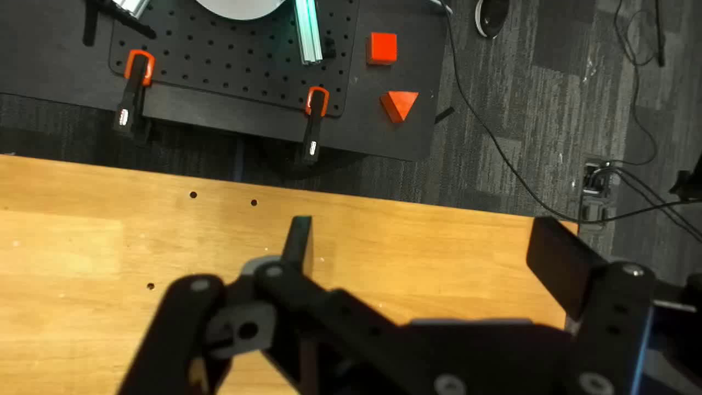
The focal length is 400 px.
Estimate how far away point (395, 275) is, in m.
0.618
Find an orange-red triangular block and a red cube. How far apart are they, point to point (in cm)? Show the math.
Orange-red triangular block: at (400, 103), depth ≈ 56.7 cm
Red cube: at (382, 49), depth ≈ 57.1 cm
Difference in the image plane ≈ 8.3 cm
Depth difference = 57.1 - 56.7 = 0.4 cm
Total distance = √(difference in the image plane² + depth difference²) = √(8.3² + 0.4²) = 8.3 cm
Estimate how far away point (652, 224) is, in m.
1.697
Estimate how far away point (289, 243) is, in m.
0.132
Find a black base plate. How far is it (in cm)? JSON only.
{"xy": [230, 60], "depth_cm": 53.0}
